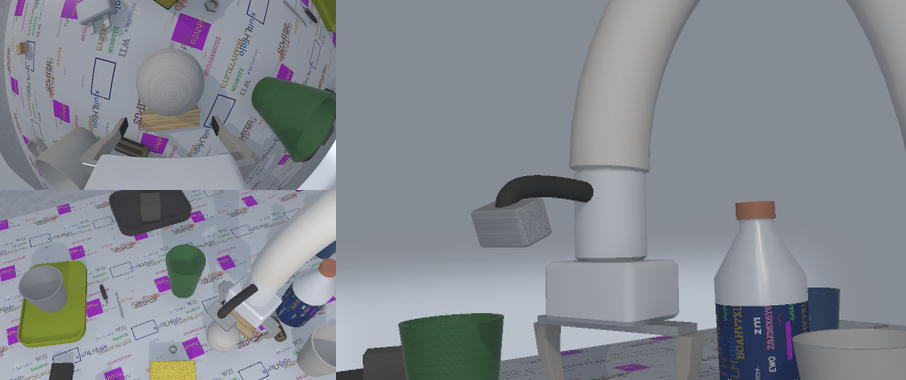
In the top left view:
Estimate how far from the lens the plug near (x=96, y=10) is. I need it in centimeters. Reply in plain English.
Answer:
Looking through the camera, the plug near (x=96, y=10) is about 11.7 cm away.
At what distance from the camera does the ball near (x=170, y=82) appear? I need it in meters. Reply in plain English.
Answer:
Looking through the camera, the ball near (x=170, y=82) is about 0.102 m away.
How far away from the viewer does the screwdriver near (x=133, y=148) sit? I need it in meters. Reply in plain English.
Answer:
The screwdriver near (x=133, y=148) sits 0.182 m from the camera.
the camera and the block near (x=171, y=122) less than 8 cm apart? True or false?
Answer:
false
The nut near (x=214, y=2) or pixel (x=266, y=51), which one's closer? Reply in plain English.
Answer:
Looking at pixel (x=266, y=51) and the nut near (x=214, y=2), what sits nearer the lens is the nut near (x=214, y=2).
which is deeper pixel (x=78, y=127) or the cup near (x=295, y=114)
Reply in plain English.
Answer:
Measured from the camera, the farther of pixel (x=78, y=127) and the cup near (x=295, y=114) is pixel (x=78, y=127).
